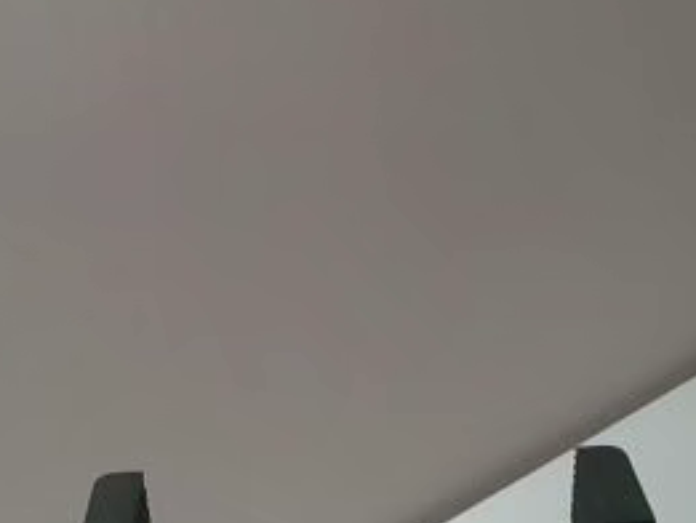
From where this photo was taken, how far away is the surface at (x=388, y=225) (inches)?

17.1 inches

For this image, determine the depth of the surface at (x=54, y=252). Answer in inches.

14.5 inches

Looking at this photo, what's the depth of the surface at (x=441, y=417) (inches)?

18.6 inches

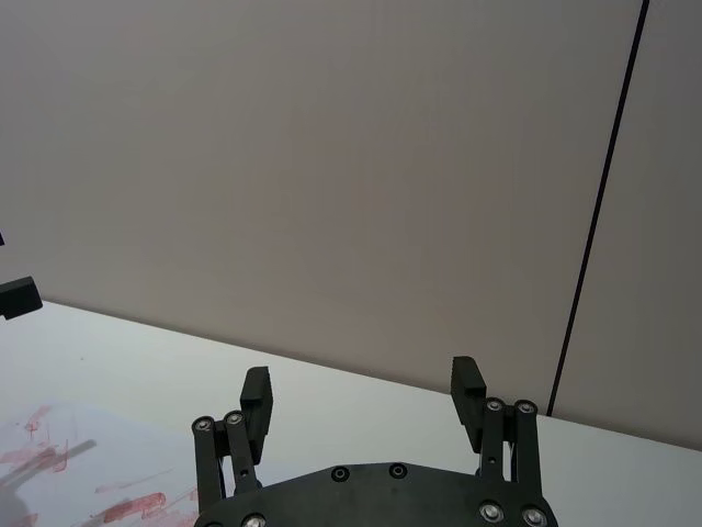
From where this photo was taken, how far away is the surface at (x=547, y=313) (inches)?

16.9 inches

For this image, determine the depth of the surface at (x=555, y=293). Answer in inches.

16.6 inches

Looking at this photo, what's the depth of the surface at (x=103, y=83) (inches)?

19.1 inches

